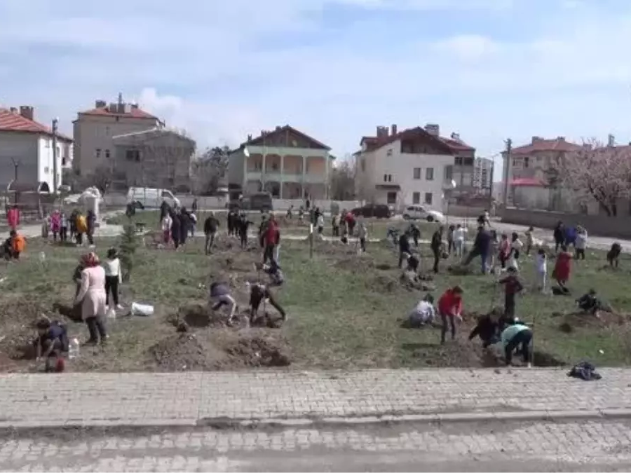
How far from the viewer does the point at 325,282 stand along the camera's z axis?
19.3m

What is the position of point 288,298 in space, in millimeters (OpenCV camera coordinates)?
(-552, 1280, 16406)

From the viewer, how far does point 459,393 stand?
357 inches

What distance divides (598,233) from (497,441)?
145ft

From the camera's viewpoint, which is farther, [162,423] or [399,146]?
[399,146]

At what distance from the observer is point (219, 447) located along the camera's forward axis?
290 inches

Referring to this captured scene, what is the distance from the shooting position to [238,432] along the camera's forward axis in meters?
7.77

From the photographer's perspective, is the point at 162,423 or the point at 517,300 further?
the point at 517,300

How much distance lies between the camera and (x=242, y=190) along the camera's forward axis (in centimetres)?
7442

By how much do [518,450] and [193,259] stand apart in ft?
56.4

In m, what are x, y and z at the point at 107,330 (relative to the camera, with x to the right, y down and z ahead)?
(-3.18, 1.44, 12.33)

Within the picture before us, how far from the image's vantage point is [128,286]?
55.2 feet

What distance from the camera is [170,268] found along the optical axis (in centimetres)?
2070

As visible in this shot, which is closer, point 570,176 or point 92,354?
point 92,354

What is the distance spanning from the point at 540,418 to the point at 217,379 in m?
3.69

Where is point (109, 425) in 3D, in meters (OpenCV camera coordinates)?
(-1.97, 1.82, 7.74)

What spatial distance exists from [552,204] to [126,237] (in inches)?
2207

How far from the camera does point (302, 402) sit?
8604mm

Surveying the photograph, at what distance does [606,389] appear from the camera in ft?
30.7

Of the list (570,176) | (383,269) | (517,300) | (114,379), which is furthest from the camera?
(570,176)

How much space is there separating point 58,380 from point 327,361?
352cm

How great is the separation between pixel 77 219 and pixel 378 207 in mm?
34572

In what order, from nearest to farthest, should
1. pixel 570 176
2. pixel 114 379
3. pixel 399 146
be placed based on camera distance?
pixel 114 379 < pixel 570 176 < pixel 399 146
